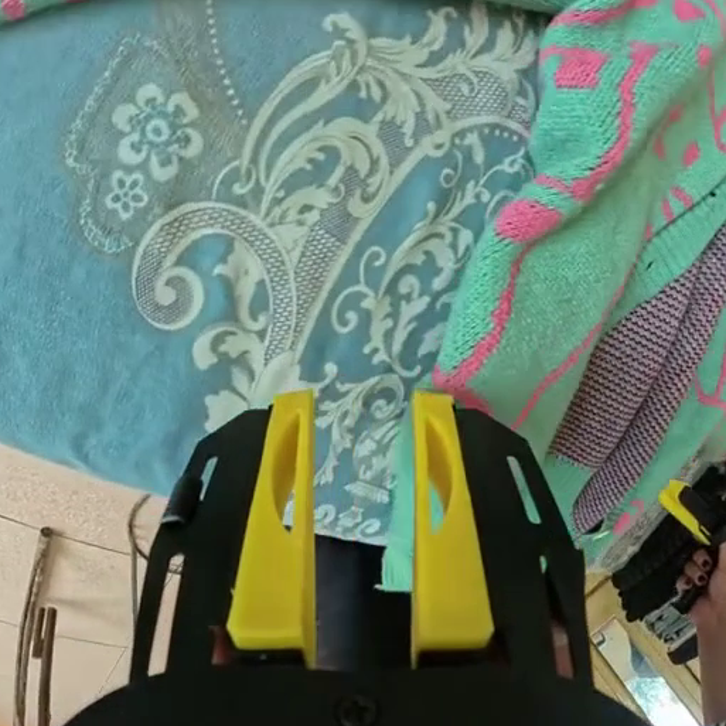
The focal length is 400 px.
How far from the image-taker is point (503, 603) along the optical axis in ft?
0.202

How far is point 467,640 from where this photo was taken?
56 millimetres

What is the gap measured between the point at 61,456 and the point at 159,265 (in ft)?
0.429

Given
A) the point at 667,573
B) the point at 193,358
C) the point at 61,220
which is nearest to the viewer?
the point at 61,220

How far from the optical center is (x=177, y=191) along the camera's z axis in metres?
0.163

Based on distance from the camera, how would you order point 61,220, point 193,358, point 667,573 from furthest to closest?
point 667,573
point 193,358
point 61,220

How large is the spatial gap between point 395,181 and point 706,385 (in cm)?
44.8

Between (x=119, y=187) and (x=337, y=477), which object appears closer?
(x=119, y=187)

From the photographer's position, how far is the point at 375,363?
247 millimetres

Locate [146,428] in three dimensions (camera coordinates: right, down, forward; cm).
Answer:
(-12.4, 3.4, 20.4)

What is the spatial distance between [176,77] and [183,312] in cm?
11.2

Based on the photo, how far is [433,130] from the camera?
0.196m

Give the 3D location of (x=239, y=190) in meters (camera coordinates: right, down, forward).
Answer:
(-0.057, -0.083, 0.175)

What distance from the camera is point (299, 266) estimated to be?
0.202m

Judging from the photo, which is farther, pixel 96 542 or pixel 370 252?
pixel 96 542

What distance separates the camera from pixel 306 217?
192 mm

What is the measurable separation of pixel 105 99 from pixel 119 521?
1.099 meters

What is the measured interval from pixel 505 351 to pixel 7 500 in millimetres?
1185

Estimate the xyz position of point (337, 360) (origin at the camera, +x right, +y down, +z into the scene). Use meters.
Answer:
(-0.015, -0.002, 0.234)

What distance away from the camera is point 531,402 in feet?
0.763

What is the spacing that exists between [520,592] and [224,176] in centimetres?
19.3

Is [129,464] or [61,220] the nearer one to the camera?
[61,220]

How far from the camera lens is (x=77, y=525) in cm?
85.6
